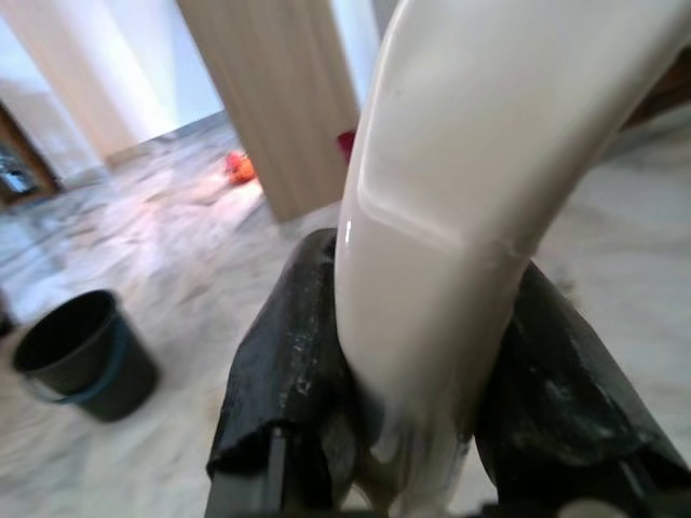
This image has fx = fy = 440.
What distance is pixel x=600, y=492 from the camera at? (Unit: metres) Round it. 0.07 metres
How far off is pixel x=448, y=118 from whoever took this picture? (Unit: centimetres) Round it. 7 centimetres
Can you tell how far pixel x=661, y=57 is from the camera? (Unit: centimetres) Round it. 6 centimetres
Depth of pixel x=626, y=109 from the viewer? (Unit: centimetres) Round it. 7 centimetres
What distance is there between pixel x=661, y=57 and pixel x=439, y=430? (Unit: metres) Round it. 0.06 metres
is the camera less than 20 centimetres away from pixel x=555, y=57 Yes
